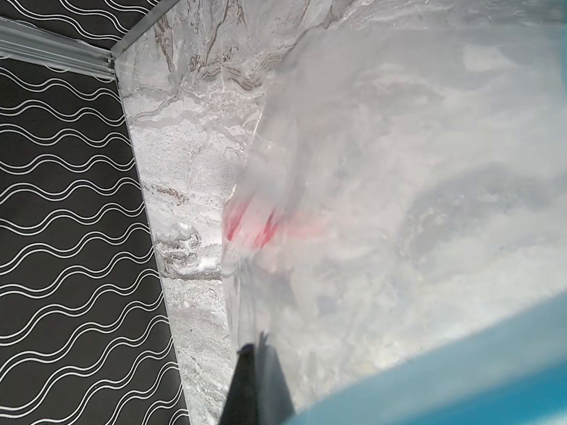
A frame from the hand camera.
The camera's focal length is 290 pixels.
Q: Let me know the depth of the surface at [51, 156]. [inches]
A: 16.6
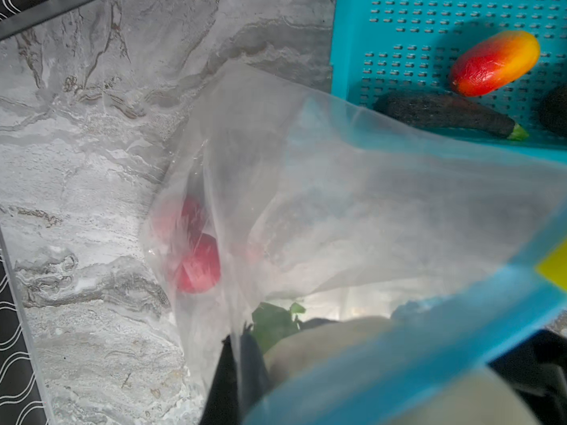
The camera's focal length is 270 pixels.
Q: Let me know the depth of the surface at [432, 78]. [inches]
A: 13.0
